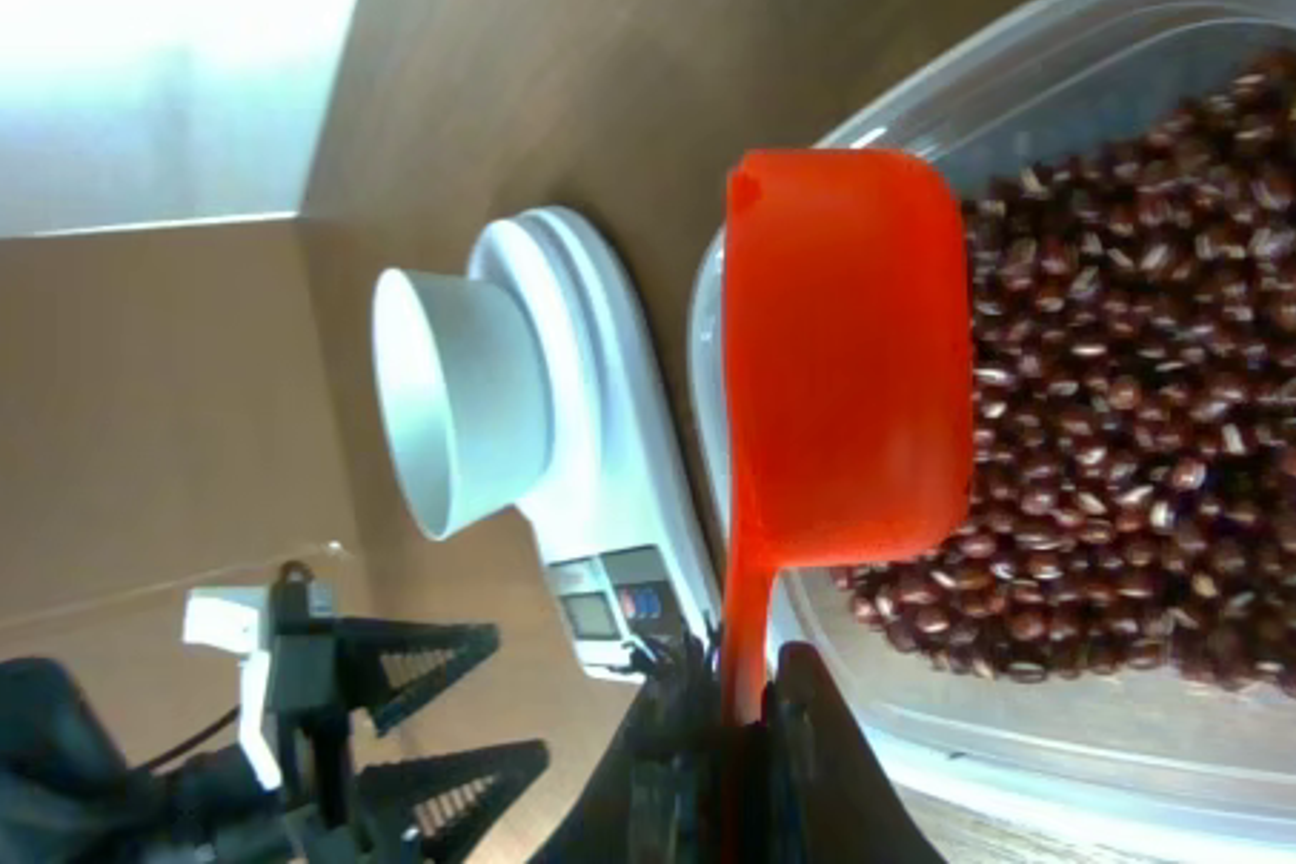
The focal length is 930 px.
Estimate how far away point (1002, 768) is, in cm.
15.4
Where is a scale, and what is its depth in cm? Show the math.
Location: (605, 504)
Endpoints: (526, 212), (640, 634)
Apparent size = sqrt((640 - 526)**2 + (634 - 212)**2) = 437 px
Physical size ~ 19.2 cm
Distance = focal length * physical size / apparent size = 930 * 19.2 / 437 = 40.9 cm
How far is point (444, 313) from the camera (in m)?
0.373
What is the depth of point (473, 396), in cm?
36.4
